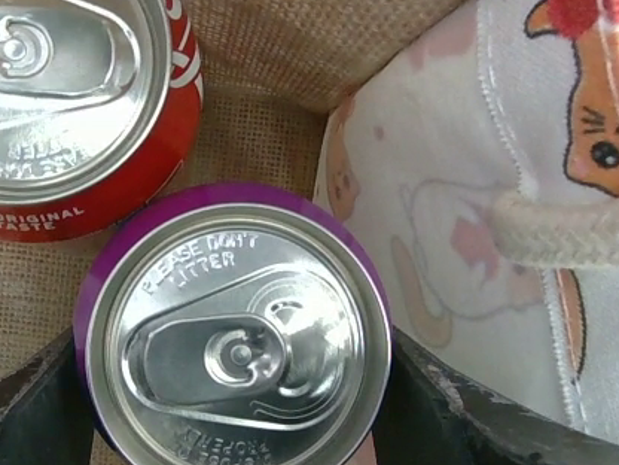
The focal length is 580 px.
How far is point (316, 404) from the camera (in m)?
0.104
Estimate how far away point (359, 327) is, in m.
0.105
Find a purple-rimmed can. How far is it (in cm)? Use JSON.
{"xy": [232, 325], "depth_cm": 10.1}
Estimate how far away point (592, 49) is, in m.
0.077
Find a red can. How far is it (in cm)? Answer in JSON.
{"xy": [24, 63], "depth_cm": 9.5}
